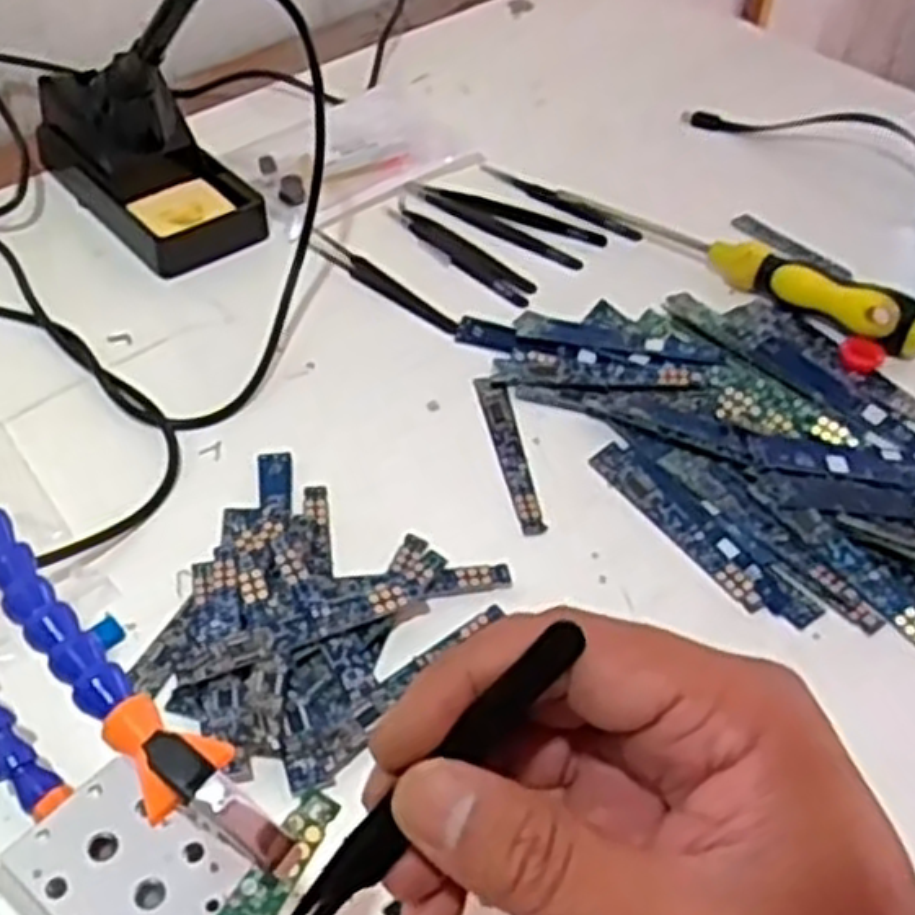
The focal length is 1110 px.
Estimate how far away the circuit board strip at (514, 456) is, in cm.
51.1
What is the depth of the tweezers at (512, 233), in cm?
64.3
